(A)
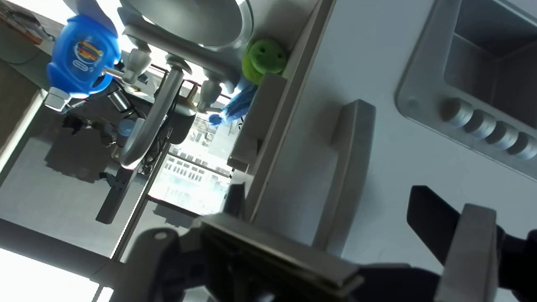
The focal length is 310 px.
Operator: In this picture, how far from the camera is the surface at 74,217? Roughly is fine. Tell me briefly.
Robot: It's roughly 3.1 m from the lens.
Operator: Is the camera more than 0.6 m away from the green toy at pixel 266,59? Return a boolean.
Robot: False
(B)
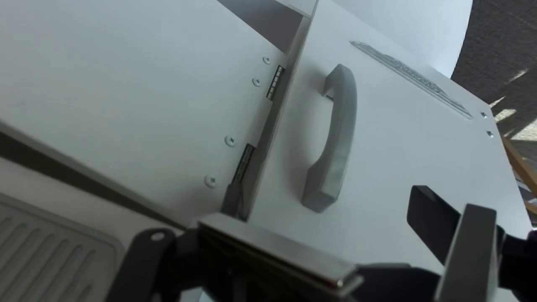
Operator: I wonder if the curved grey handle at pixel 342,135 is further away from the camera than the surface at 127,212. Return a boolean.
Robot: True
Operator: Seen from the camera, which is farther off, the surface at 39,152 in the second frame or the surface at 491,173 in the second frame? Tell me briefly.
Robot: I'd go with the surface at 491,173 in the second frame.
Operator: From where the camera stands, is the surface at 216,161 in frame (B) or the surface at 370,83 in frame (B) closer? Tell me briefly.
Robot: Looks like the surface at 216,161 in frame (B).
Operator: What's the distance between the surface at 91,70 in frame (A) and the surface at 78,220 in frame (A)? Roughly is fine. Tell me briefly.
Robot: About 3.3 m, straight-line.
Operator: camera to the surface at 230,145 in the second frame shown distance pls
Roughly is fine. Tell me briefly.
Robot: About 0.2 m from the camera.
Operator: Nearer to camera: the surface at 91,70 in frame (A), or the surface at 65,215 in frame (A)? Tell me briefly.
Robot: The surface at 91,70 in frame (A) is closer to the camera.
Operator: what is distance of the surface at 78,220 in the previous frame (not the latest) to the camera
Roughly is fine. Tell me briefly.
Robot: Looks like 3.1 m.
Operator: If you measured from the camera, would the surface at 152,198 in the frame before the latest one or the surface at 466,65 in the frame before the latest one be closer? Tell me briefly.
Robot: The surface at 466,65 in the frame before the latest one, it seems.
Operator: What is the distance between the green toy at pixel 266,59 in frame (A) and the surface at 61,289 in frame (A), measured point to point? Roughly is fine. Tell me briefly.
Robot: They're about 3.6 m apart.
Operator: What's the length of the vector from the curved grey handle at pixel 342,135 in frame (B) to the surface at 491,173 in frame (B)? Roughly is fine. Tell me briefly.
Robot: Around 0.2 m, point to point.
